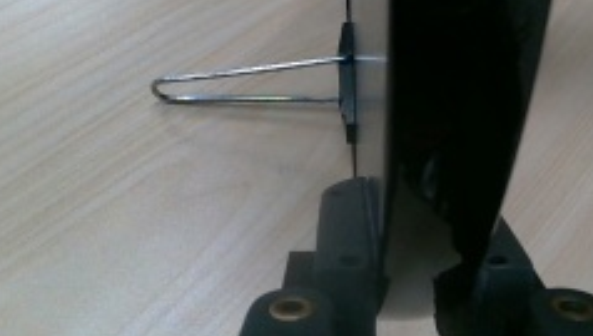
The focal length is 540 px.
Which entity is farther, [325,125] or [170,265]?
[325,125]

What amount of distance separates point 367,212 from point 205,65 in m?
0.147

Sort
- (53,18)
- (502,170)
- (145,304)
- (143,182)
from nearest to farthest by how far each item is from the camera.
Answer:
(502,170) < (145,304) < (143,182) < (53,18)

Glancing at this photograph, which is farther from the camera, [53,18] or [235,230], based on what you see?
[53,18]

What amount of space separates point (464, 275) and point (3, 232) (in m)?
0.159

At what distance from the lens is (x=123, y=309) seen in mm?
173

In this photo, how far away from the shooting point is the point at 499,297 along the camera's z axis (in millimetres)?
72

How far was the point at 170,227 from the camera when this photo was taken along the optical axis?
0.614 feet

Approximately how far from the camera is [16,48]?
217 millimetres

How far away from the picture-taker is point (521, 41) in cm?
5.3

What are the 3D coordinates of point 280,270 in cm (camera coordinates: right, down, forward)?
(-0.5, 3.5, 18.3)

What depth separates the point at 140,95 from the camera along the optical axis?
8.34 inches

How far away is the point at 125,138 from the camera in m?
0.203

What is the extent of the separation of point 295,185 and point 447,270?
0.128 metres

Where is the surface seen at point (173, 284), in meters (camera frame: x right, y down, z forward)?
(-0.040, 0.038, 0.178)

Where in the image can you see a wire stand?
(247, 85)

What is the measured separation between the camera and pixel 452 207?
66mm

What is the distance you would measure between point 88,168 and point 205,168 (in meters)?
0.040
